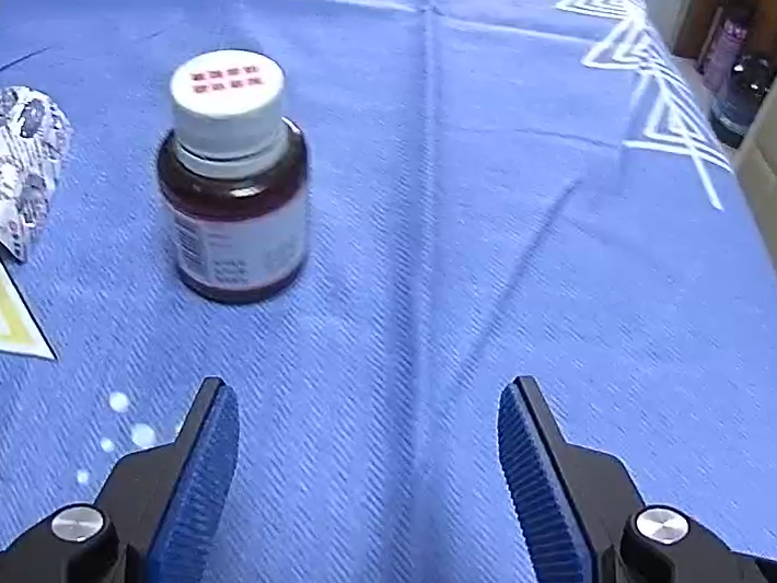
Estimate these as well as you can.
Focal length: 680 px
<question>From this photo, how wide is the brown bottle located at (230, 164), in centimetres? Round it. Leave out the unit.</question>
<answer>4</answer>
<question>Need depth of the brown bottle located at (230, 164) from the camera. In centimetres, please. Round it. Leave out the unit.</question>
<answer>18</answer>
